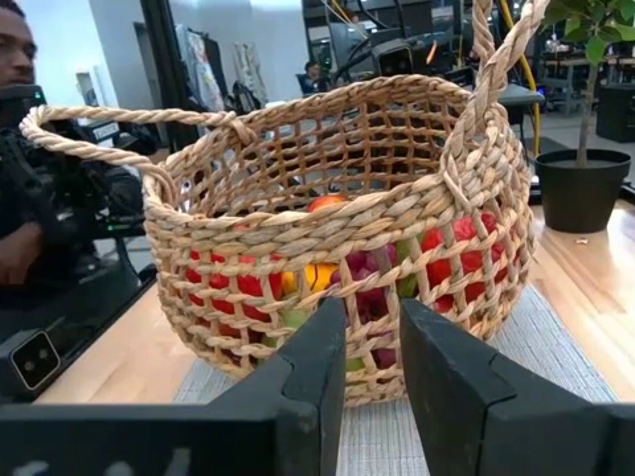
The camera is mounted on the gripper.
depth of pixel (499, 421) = 5 centimeters
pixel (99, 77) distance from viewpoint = 443 centimeters
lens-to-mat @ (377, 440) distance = 30 centimeters
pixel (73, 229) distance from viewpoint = 83 centimeters
